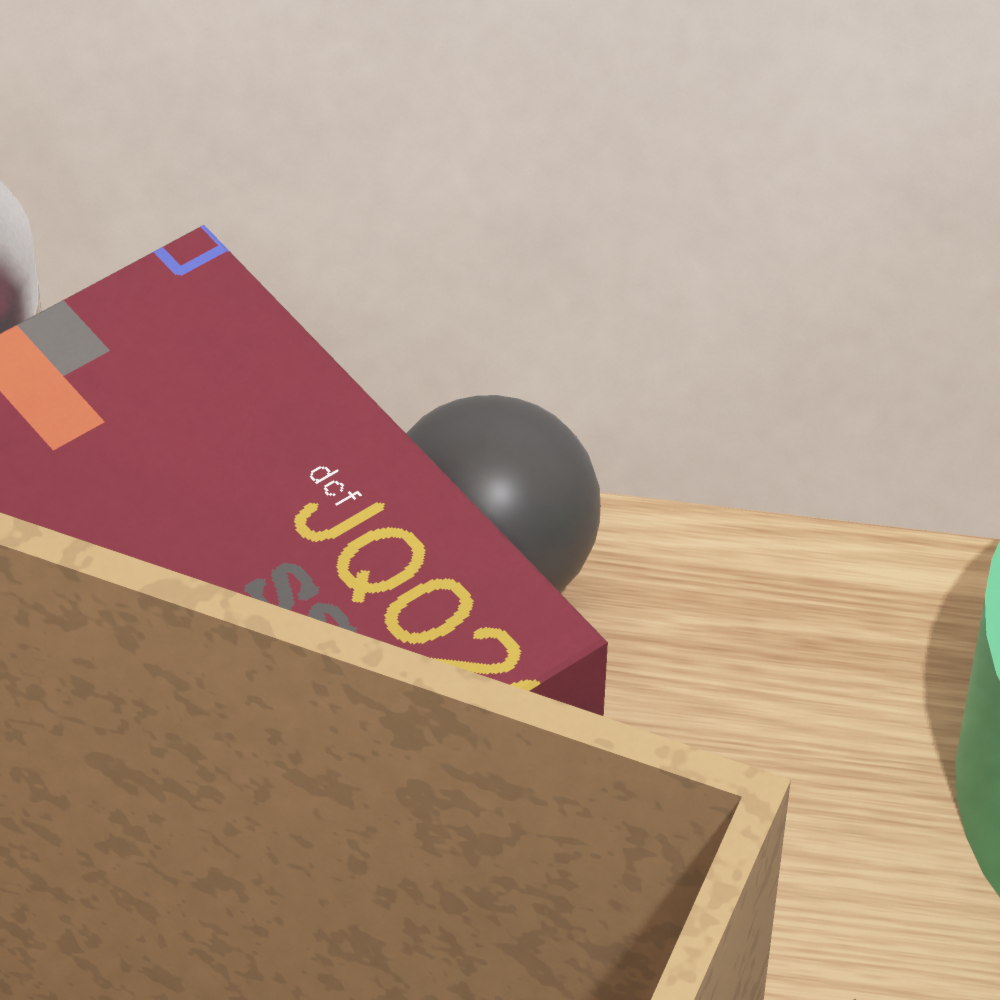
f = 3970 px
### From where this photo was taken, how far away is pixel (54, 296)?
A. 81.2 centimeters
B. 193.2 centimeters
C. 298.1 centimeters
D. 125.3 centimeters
D

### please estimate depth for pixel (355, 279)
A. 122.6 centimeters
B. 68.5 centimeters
A

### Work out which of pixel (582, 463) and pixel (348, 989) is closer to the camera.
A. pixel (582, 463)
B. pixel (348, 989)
B

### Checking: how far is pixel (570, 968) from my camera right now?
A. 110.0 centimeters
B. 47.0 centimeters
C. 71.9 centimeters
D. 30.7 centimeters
B

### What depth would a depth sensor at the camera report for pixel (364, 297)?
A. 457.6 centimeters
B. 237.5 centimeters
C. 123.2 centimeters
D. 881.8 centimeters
C

